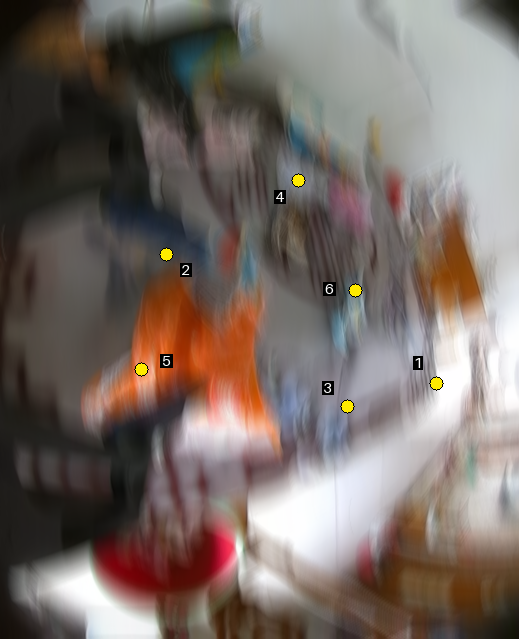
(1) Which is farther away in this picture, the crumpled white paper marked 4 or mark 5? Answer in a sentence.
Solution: That would be the crumpled white paper marked 4.
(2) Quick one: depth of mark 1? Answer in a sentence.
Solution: I'd say 22.4 inches.
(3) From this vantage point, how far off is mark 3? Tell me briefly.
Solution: 12.7 inches or so.
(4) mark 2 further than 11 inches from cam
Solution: no
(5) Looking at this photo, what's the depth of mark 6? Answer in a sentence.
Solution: It's about 13.6 inches away.
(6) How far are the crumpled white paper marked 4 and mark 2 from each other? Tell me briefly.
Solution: Best guess: 8.9 inches.
